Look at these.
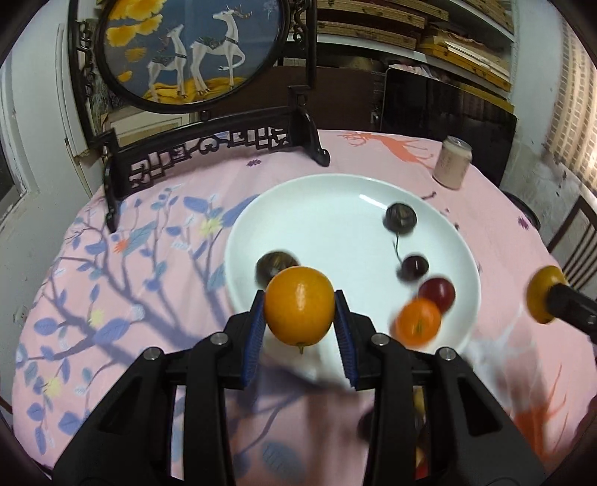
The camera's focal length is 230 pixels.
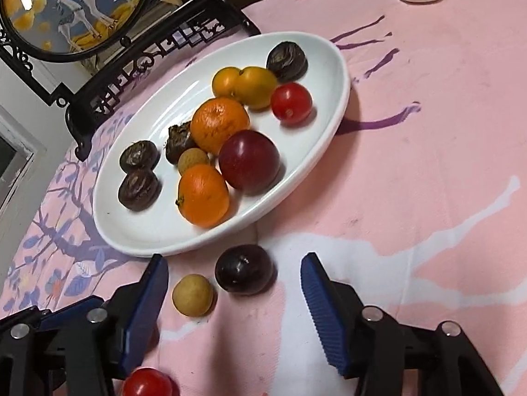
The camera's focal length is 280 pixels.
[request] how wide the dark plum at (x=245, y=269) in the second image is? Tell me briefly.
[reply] Close to 3.2 cm.
